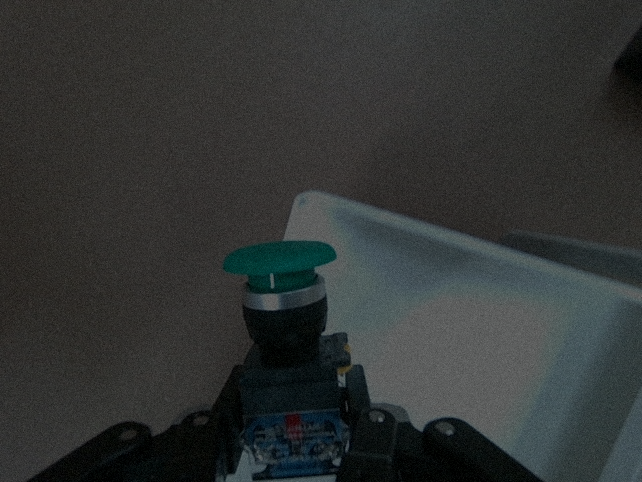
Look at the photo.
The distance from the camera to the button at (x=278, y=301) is twelve centimetres.
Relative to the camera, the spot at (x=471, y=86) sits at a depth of twenty-eight centimetres.
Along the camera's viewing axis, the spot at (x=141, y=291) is thirty centimetres out.
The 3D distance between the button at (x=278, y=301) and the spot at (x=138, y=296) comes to twenty-two centimetres.
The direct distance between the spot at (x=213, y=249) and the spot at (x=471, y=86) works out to twenty-three centimetres.
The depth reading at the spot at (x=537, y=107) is twenty-eight centimetres.
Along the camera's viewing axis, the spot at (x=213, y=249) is thirty centimetres out.
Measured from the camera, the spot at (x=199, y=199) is twenty-nine centimetres away.
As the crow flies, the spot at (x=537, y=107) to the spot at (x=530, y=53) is four centimetres.
